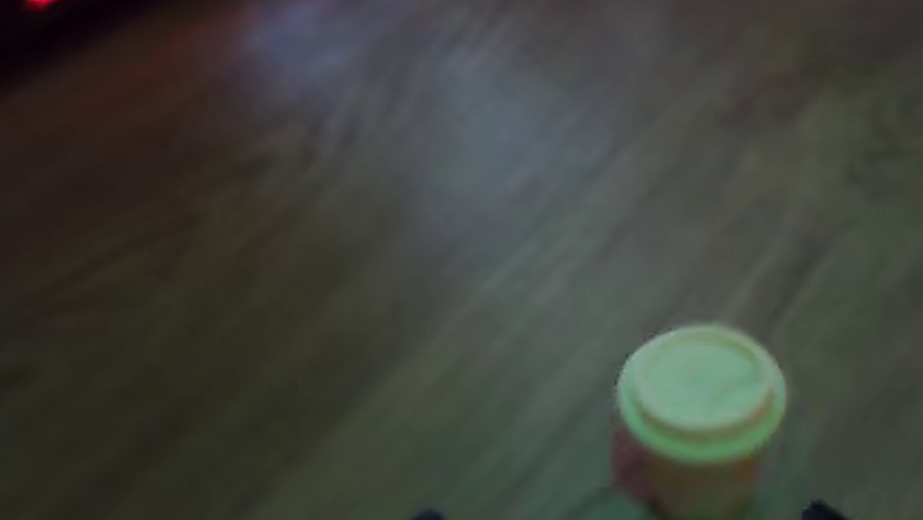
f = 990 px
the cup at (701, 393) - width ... 36 millimeters
